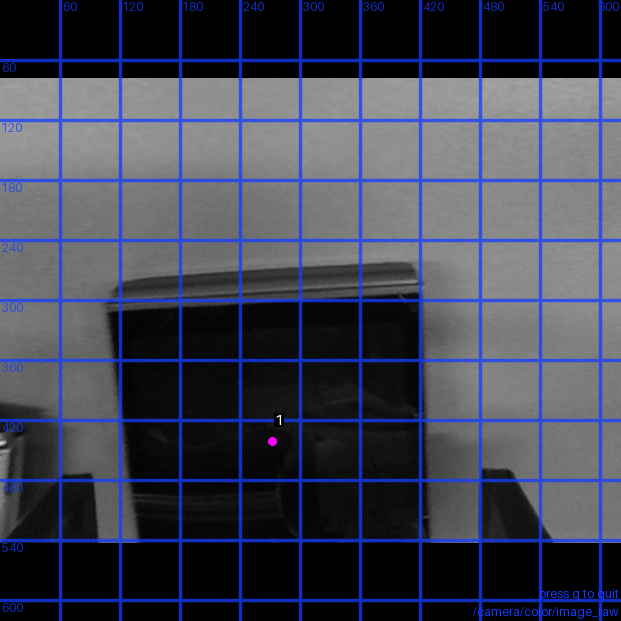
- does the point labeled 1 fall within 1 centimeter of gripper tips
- No
